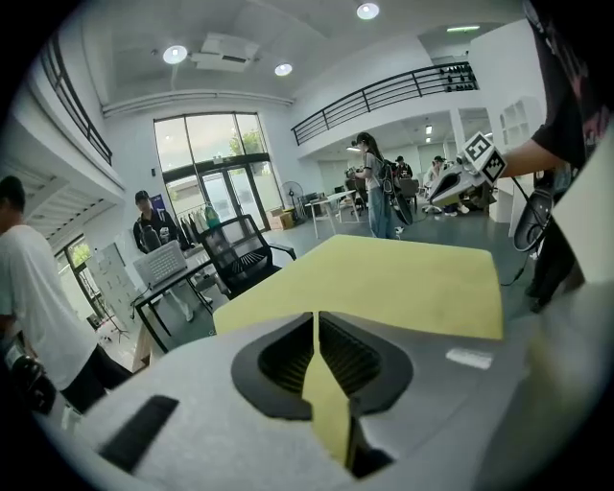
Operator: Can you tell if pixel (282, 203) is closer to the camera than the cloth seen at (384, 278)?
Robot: No.
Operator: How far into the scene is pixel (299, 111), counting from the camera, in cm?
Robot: 441.8 cm.
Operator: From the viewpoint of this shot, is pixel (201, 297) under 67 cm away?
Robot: No.
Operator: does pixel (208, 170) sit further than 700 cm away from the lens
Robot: No.
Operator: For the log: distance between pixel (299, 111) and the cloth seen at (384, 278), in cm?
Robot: 651.1 cm.
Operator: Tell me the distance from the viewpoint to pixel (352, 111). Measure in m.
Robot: 3.354 m.
